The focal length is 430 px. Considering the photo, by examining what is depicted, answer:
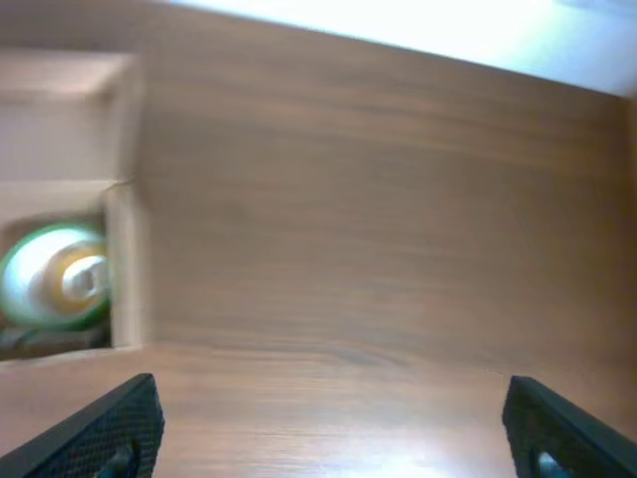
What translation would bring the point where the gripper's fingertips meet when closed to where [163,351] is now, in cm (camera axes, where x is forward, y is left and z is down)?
(34.6, 15.9, 7.9)

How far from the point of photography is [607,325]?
0.56 metres

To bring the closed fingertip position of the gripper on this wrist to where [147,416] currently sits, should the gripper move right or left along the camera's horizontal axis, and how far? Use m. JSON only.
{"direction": "left", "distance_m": 0.039}

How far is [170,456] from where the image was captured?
16.50 inches

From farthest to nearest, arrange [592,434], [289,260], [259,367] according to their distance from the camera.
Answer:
[289,260], [259,367], [592,434]

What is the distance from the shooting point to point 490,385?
502 millimetres

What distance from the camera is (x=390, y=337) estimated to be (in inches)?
19.35

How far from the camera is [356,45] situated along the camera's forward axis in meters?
0.58

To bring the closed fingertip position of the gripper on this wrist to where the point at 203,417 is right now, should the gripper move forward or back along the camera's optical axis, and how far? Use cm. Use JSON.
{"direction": "forward", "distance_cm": 33.8}

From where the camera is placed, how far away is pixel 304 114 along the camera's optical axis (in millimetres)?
540

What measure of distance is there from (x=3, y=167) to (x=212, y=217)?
191 mm

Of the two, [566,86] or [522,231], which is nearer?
[522,231]

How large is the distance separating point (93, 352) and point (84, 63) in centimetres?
28.3

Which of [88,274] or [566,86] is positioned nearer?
[88,274]

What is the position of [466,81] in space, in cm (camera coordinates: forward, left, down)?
(61.0, -21.4, -22.7)

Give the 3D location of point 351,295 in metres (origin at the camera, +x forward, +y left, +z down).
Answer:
(0.494, -0.038, 0.065)

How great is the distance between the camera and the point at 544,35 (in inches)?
22.15

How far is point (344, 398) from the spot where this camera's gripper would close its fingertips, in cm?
39.6

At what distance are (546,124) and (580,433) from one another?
66.1 cm

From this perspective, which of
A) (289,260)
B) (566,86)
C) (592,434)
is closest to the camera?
(592,434)

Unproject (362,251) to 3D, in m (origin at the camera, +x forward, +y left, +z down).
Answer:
(0.510, -0.053, 0.015)

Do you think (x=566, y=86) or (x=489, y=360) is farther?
(x=566, y=86)

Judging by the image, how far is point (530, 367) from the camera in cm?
51.9

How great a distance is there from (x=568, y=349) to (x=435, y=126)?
33.8 centimetres

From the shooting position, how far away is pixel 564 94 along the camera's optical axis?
2.112 ft

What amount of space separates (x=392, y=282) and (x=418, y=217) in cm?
9.2

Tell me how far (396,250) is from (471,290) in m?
0.11
